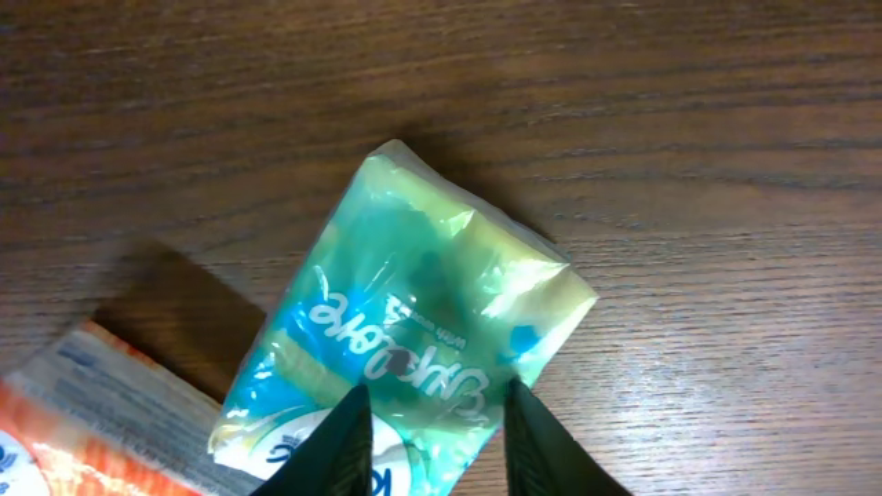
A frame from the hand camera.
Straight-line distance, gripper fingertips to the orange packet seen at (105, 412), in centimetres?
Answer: 6.8 centimetres
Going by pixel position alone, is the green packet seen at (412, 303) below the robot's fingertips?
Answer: no
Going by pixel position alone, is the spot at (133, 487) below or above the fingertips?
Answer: below
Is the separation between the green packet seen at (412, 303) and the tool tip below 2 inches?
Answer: yes
